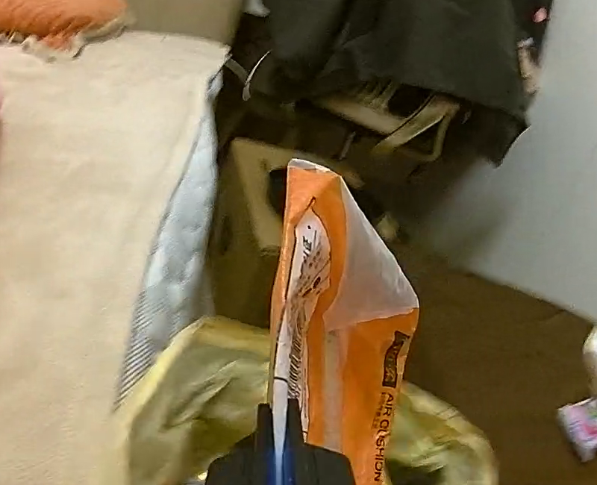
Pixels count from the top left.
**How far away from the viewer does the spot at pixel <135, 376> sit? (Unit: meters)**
0.258 meters

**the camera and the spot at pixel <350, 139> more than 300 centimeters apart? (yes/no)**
no

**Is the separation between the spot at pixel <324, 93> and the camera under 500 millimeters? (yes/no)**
no

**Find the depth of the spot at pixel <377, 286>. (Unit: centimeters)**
15.4 centimeters

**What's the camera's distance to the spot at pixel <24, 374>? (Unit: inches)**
8.4 inches

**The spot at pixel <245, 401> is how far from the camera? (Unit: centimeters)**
28.8 centimeters

